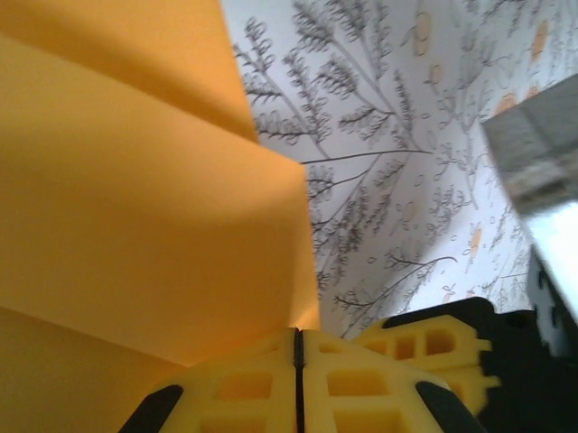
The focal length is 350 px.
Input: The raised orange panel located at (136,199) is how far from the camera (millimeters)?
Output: Roughly 65 mm.
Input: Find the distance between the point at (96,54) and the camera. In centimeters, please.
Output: Its depth is about 5.7 cm.
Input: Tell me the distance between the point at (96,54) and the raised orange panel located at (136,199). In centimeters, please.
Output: Just about 2.5 cm.
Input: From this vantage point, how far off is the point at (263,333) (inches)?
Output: Around 3.7 in.
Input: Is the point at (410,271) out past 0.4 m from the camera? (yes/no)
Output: no
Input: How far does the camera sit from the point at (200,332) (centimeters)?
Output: Looks like 8.1 cm.
